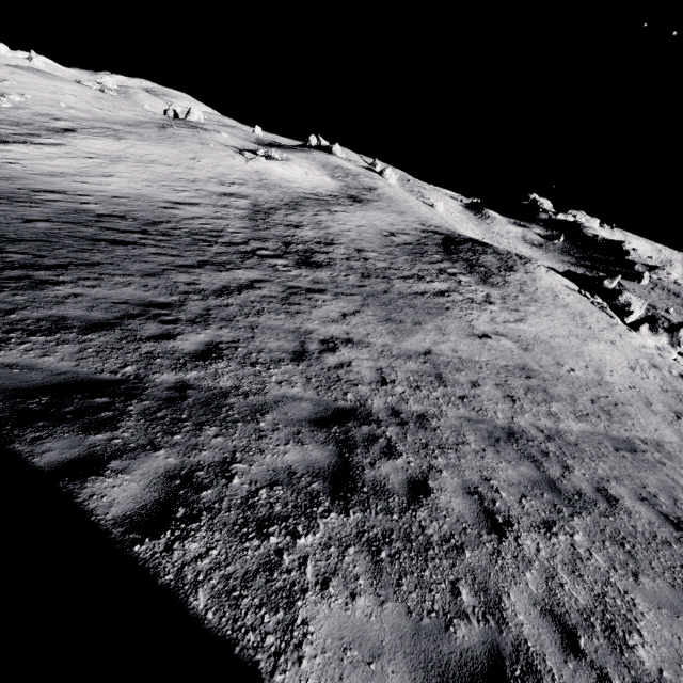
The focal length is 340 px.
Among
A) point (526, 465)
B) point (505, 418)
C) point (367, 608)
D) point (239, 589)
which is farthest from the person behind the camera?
point (505, 418)

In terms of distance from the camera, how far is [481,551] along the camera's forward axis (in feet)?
13.4

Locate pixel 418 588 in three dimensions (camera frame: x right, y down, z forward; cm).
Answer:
(77, 245, 338)

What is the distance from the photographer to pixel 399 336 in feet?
38.9

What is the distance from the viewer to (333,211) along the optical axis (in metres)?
31.8

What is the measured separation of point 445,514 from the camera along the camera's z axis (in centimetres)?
454

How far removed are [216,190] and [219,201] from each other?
306cm

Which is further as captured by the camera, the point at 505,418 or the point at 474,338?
the point at 474,338

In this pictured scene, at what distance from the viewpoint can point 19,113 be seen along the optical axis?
28.5 meters

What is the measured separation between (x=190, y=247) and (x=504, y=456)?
14.5 metres

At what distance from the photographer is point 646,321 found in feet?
82.3

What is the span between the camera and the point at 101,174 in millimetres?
22969

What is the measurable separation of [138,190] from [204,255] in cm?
1228

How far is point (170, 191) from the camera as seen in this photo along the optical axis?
23.9 m

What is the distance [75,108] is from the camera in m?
33.3

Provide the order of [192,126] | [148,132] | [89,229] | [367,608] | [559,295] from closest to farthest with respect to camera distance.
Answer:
[367,608] < [89,229] < [559,295] < [148,132] < [192,126]

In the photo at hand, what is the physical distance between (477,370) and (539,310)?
41.5 feet

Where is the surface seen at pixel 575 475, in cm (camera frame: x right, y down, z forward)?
(464, 265, 677)

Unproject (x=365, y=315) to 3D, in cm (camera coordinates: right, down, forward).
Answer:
(91, -99, 1298)

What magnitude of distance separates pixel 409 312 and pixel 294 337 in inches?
272

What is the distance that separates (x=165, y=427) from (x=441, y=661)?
3901mm

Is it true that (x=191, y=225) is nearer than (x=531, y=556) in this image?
No

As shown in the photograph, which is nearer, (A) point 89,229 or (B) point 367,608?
(B) point 367,608
